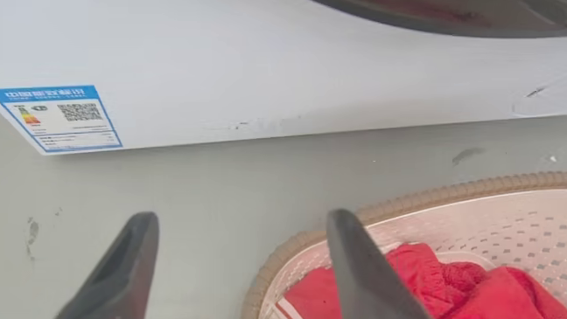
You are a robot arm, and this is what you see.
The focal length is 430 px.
depth from camera for the spot at x=381, y=144 481 mm
Report the depth value at the spot at x=556, y=215. 343 mm
How far away from the viewer does the spot at x=30, y=68 sit? 284 mm
Depth of the spot at x=3, y=294 from the viewer? 380 mm
What is the depth value of the spot at x=33, y=254? 397 mm
Quick one: depth of the spot at x=108, y=217? 419 mm
depth from camera for the spot at x=137, y=115 367 mm
Please compute the straight-line distance between the spot at x=556, y=215 and the spot at x=33, y=254. 461 mm
